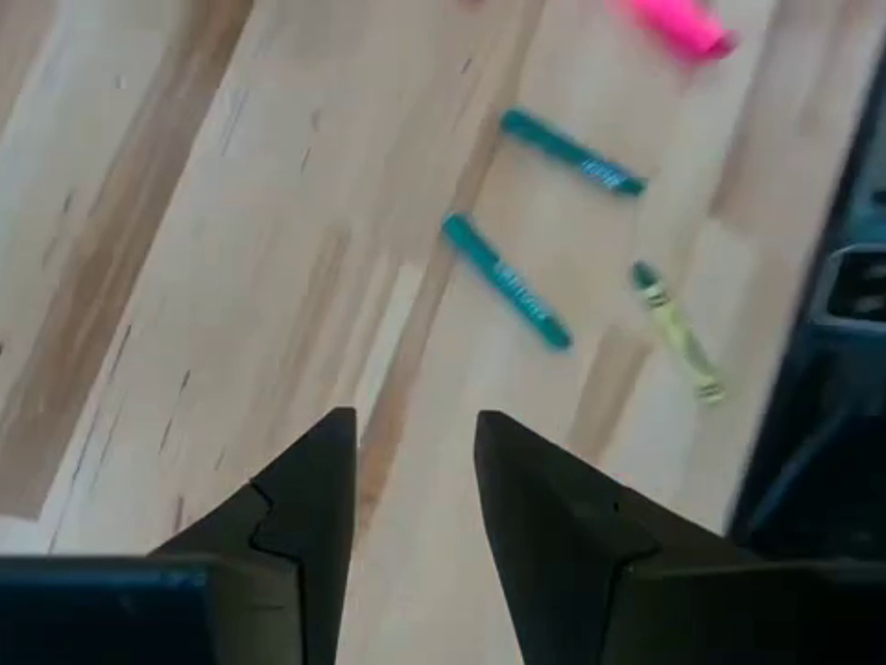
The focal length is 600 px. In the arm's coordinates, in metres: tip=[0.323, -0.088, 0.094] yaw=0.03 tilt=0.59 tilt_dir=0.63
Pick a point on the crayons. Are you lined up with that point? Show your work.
Crayons: at (506, 283)
Going straight down, the gripper lands at: (259, 391)
Offset right in the picture ≈ 0.100 m
Offset up in the picture ≈ 0.038 m
Picture right, in the arm's axes = (cos(yaw), sin(yaw)) = (cos(0.03), sin(0.03)) = (1.000, 0.030)
Picture up, in the arm's axes = (-sin(yaw), cos(yaw)) = (-0.030, 1.000)
Move = offset right × picture right + offset up × picture up = 0.100 × (1.000, 0.030) + 0.038 × (-0.030, 1.000) = (0.099, 0.041) m
Target = tip + move = (0.323, -0.088) + (0.099, 0.041) = (0.422, -0.047) m
Length of the move = √(0.099² + 0.041²) = 0.107 m
Lined up (within 0.02 m)? 0.107 ≥ 0.02, so no
